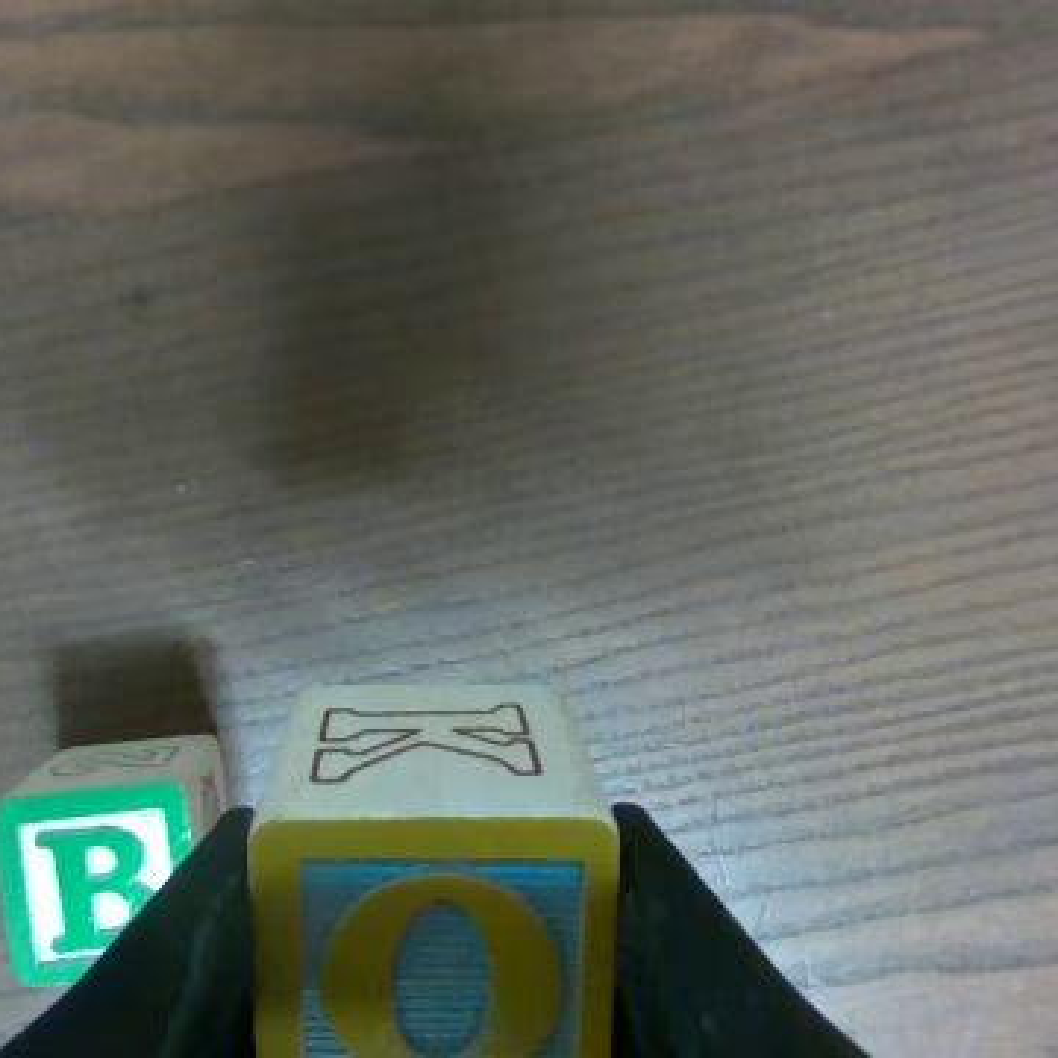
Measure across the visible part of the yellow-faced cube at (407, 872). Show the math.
Physical size: about 2.9 cm
Edge pixels: (251, 872), (618, 872)
Size in pixels = 618 - 251 = 367 px
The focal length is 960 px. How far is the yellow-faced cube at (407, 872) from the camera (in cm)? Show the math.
Distance = focal length * physical size / size in pixels = 960 * 2.9 / 367 = 7.6 cm
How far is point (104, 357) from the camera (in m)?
0.172
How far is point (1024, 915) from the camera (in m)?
0.181
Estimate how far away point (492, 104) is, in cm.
17.2
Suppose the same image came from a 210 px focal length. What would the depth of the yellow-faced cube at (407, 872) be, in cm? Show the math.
Distance = focal length * physical size / size in pixels = 210 * 2.9 / 367 = 1.7 cm
